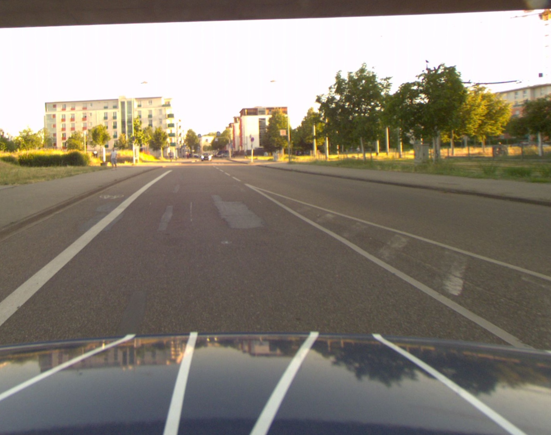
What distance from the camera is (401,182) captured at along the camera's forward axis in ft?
55.5

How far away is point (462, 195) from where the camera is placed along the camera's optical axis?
13.4 meters

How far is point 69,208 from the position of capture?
921 centimetres

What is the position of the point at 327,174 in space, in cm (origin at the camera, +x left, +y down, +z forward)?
(-282, -260, 2204)

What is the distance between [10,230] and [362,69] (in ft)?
87.0

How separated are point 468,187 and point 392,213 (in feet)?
21.9

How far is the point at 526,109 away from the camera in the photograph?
33624 mm

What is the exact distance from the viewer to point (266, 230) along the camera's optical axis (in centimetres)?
752

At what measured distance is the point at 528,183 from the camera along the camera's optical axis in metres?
15.5

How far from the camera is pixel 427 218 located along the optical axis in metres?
9.37

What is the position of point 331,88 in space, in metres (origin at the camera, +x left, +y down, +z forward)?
(-4.21, -10.18, 28.49)

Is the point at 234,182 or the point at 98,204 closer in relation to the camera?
the point at 98,204

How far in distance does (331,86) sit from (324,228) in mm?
23121

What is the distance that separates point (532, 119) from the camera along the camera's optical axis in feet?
110

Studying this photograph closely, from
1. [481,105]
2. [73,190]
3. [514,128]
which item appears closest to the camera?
[73,190]

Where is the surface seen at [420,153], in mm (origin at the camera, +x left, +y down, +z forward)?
(-9864, -4711, 27917)

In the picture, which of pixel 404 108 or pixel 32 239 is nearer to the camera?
pixel 32 239

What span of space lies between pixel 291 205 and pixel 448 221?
145 inches

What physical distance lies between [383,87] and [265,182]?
17.5 meters

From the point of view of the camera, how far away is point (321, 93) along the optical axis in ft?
91.7

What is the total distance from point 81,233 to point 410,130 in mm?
21028

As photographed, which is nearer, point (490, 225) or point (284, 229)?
point (284, 229)

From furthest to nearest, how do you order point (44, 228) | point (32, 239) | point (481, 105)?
point (481, 105), point (44, 228), point (32, 239)
